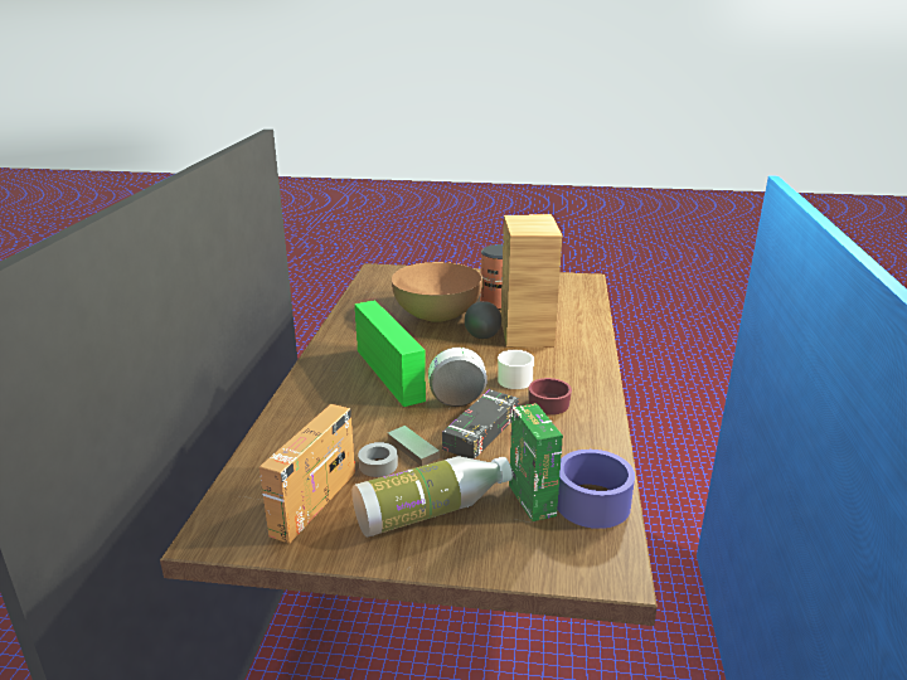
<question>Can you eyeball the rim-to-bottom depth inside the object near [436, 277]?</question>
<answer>0.07 meters</answer>
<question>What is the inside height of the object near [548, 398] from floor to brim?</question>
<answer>0.02 meters</answer>
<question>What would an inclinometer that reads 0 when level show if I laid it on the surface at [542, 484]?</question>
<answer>90°</answer>
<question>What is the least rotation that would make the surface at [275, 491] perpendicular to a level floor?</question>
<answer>0°</answer>
